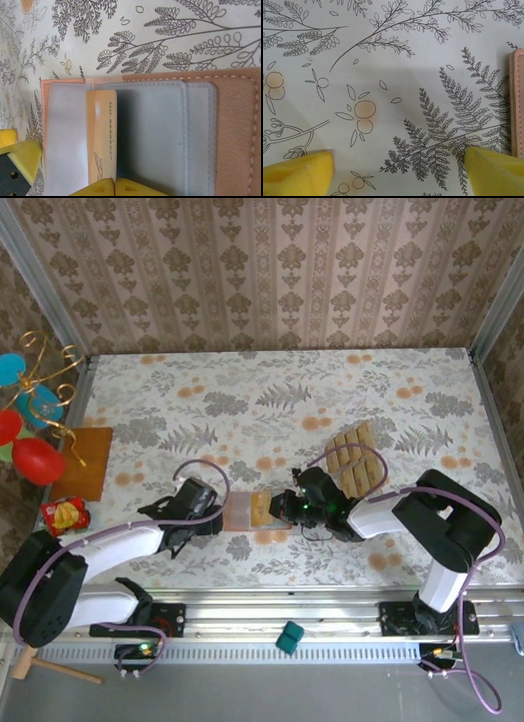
<question>Is the gripper pointing at the gold card at 102,137 tightly enough, meaning within 4 centimetres? Reply YES or NO.</question>
<answer>YES</answer>
<question>How far must I translate sideways so my jaws align with the card holder at 237,158?</question>
<answer>3.9 centimetres right</answer>
<question>vertical gripper-frame offset to the card holder at 237,158?</question>
<answer>3.0 centimetres up</answer>
